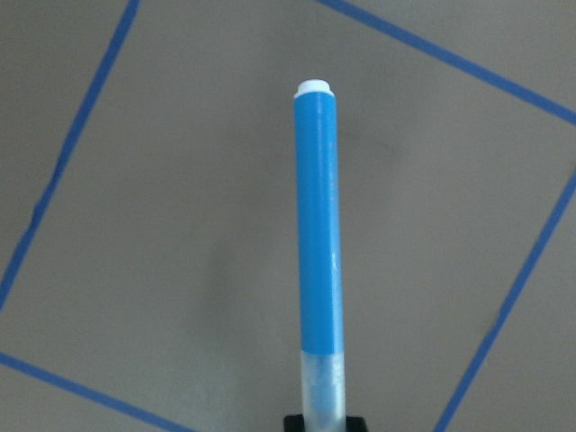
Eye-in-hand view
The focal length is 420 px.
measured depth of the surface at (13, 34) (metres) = 0.336
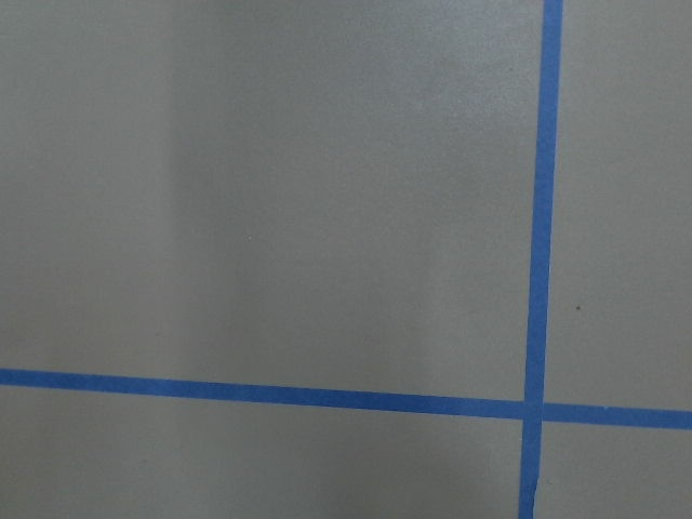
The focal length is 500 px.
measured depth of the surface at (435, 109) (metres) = 0.276
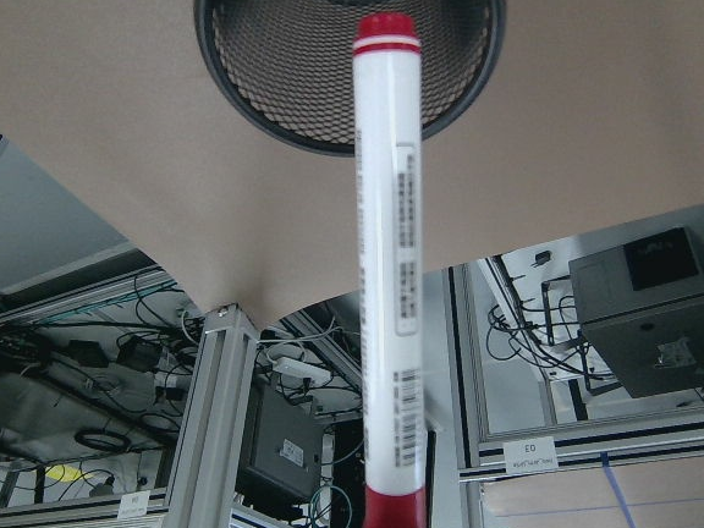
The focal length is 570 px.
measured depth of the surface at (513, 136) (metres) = 0.328
